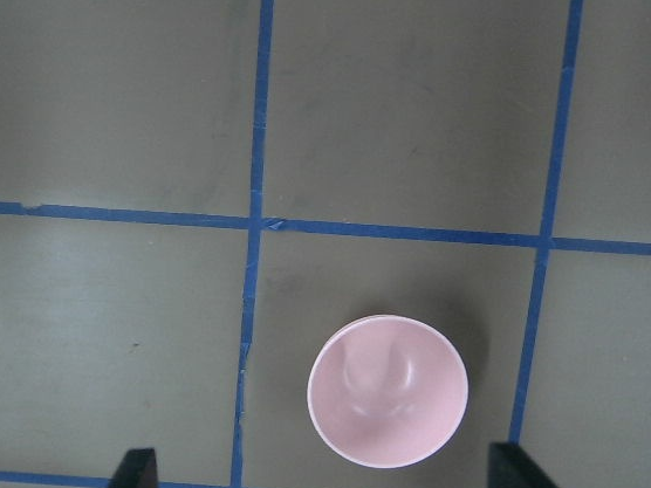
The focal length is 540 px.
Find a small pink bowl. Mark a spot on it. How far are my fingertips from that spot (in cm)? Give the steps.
Where the fingertips would meet: at (319, 458), depth ≈ 16.0 cm
Small pink bowl: at (386, 384), depth ≈ 46.1 cm
Ahead = object depth - fingertip depth = 46.1 - 16.0 = 30.1 cm
Right of the fingertips ≈ 8.0 cm
Down from the fingertips ≈ 4.5 cm
Straight-line distance = √(ahead² + right² + down²) = √(30.1² + 8.0² + 4.5²) = 31.5 cm
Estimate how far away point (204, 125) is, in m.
0.43
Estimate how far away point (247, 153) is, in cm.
43.3
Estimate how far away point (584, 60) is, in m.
0.42
